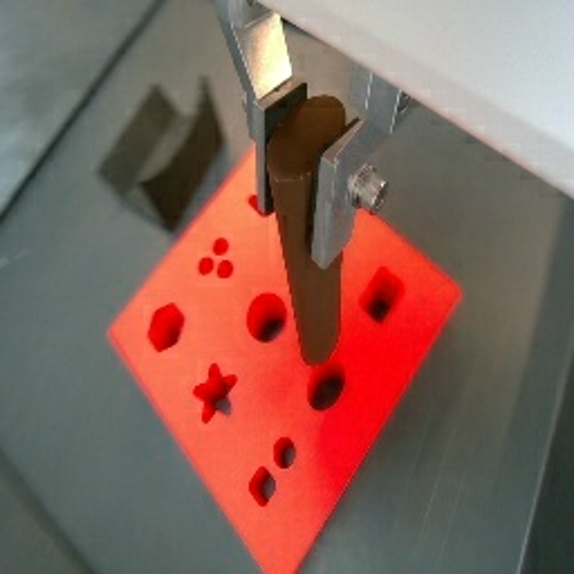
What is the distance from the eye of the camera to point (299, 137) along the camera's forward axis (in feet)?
0.41

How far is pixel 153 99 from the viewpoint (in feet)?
1.47

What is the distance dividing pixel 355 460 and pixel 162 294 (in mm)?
205

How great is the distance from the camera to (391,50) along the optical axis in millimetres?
68

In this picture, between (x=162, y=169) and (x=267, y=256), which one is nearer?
(x=267, y=256)

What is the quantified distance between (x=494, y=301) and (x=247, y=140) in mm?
309

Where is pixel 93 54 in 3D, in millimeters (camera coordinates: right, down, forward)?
(-288, -271, 535)

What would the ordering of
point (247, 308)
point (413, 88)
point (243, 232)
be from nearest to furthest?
point (413, 88) → point (247, 308) → point (243, 232)

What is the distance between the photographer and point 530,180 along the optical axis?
36.9cm

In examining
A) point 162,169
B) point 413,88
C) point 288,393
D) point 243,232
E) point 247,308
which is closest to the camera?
point 413,88

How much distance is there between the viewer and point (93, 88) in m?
0.51

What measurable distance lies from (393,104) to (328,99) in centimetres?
4.4

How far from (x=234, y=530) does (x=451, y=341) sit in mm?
237

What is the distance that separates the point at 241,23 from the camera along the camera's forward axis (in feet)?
0.35

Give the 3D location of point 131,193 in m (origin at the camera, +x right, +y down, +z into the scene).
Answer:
(-0.187, -0.090, 0.438)

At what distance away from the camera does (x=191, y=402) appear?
297 millimetres

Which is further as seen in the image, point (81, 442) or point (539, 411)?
point (81, 442)

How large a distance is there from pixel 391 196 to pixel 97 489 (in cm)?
37.6

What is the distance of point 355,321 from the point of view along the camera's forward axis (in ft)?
0.98

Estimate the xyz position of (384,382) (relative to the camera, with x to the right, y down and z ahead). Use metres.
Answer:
(0.083, 0.055, 0.279)

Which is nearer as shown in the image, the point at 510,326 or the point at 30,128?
the point at 510,326

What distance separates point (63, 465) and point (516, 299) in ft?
1.51

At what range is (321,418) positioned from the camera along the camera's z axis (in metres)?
0.28
